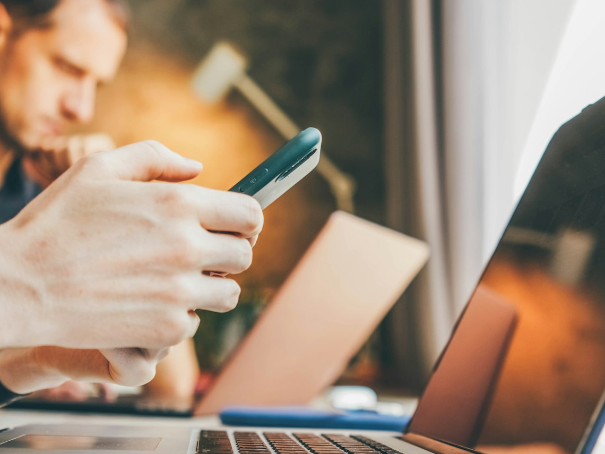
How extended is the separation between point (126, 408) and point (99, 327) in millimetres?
526

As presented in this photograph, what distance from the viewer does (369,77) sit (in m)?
2.02

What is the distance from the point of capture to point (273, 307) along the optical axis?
87 cm

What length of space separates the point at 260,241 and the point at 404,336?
1.63 feet

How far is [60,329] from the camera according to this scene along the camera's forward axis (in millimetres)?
357

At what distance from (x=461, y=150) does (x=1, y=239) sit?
109cm

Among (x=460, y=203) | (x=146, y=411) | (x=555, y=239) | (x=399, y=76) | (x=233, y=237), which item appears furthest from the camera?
(x=399, y=76)

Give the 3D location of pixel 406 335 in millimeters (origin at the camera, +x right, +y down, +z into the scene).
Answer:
(253, 266, 1637)

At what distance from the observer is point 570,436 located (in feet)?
1.09

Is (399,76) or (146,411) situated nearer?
(146,411)

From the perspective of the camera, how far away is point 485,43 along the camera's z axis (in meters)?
1.29

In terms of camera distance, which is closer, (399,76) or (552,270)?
(552,270)

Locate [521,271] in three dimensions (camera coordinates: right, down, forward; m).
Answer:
(0.17, 0.03, 0.51)

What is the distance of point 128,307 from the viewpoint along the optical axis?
1.22 ft

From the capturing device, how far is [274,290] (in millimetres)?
1903

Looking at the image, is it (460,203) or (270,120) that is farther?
(270,120)

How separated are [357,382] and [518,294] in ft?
3.84

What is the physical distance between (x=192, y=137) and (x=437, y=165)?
0.83m

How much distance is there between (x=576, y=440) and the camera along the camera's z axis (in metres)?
0.32

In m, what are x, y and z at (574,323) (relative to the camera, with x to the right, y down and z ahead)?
(0.16, 0.06, 0.39)

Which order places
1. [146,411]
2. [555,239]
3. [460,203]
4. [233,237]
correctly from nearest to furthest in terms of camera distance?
[233,237]
[555,239]
[146,411]
[460,203]

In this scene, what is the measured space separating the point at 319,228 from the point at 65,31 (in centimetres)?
86

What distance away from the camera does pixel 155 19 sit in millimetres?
2018
